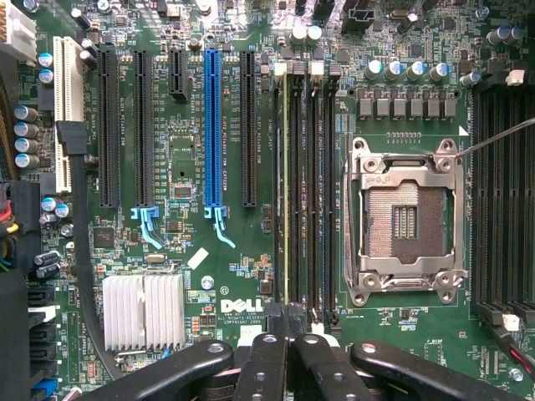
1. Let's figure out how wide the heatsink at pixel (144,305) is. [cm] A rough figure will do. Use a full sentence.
The span of the heatsink at pixel (144,305) from edge to edge is 4 cm.
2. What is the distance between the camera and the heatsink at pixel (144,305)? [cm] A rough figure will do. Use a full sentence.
The range from the camera to the heatsink at pixel (144,305) is 19 cm.
